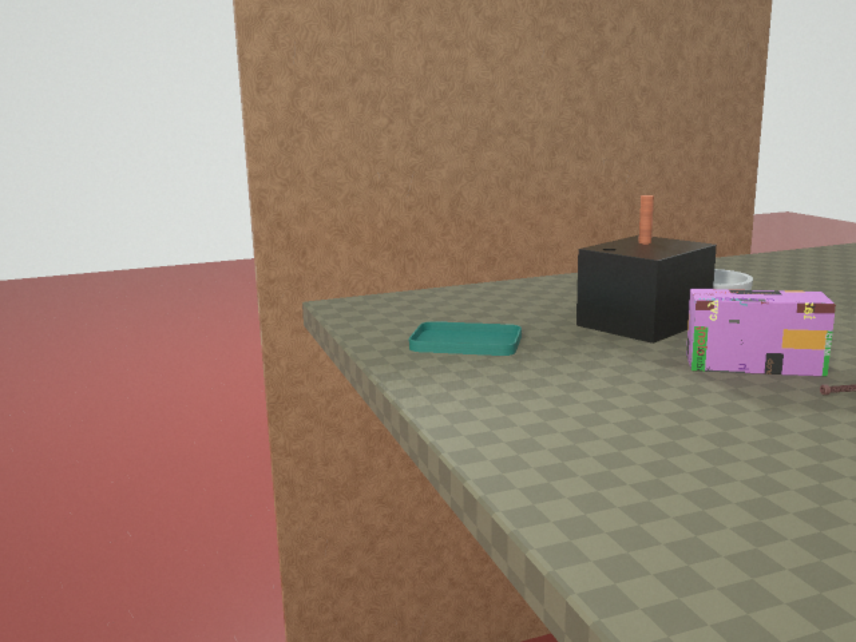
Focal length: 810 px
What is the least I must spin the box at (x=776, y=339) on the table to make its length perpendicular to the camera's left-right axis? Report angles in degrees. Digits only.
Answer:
78
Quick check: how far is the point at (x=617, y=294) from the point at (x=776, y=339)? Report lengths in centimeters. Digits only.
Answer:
15
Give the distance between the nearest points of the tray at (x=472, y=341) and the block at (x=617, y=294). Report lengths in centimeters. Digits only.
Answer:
7
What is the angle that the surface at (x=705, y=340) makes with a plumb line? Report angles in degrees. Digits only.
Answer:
0
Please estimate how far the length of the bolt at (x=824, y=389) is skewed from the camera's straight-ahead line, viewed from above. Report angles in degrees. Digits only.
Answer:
83
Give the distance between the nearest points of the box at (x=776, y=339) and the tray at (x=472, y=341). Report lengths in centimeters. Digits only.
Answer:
14
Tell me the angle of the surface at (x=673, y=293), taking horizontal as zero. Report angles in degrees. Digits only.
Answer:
90
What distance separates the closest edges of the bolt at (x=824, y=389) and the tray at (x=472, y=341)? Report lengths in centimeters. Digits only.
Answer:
24
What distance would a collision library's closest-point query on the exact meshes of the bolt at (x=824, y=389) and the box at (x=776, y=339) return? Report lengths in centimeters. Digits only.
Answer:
3
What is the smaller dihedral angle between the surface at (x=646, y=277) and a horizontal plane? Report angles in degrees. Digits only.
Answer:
90
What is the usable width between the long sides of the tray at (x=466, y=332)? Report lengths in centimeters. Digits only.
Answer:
6
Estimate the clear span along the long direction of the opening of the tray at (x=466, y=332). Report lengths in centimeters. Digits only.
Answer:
9
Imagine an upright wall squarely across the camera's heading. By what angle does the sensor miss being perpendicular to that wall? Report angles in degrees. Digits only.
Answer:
74
